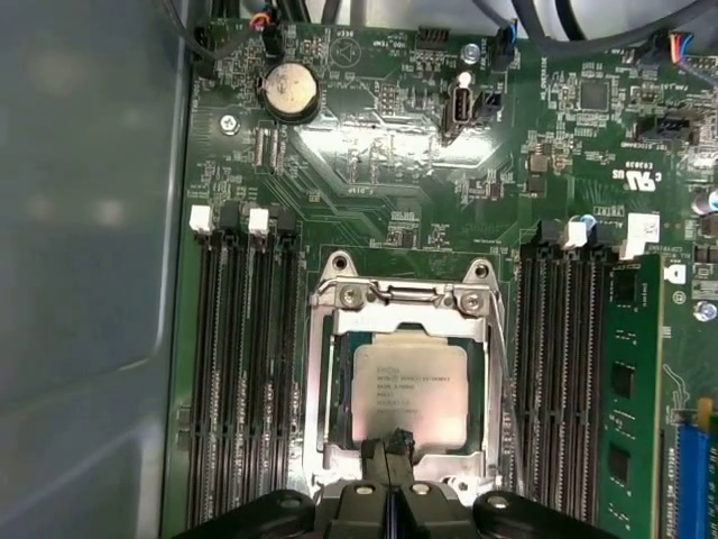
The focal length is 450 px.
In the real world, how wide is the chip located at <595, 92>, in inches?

Approximately 0.5 in

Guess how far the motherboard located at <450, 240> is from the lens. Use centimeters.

Approximately 17.7 cm

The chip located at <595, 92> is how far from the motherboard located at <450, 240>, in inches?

Approximately 3.4 in

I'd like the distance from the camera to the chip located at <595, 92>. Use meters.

Approximately 0.181 m

